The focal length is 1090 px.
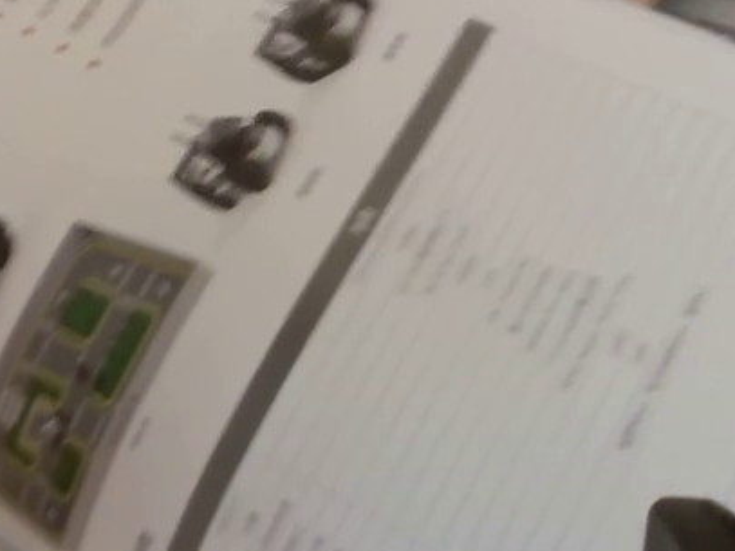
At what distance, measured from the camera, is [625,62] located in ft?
1.042

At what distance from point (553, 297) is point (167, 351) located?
0.105 meters

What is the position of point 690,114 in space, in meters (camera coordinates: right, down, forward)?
(0.089, -0.045, 0.312)

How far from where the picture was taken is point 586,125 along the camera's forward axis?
314 millimetres

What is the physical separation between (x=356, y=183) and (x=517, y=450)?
86 millimetres

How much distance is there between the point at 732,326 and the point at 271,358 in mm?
119

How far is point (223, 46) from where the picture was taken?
1.067 ft

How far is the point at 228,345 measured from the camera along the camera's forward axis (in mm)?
293

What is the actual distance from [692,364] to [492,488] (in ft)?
0.199

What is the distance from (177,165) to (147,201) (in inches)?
0.54

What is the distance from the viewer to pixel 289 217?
30.4cm

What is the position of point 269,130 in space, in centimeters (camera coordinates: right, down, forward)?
(-2.8, -4.2, 31.3)

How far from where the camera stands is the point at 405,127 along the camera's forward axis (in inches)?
12.33

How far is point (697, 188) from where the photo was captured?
0.304 meters

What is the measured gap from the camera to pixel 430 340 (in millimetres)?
288

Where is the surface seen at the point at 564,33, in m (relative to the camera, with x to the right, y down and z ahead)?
(0.056, -0.070, 0.321)

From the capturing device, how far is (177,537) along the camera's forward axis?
28.7cm
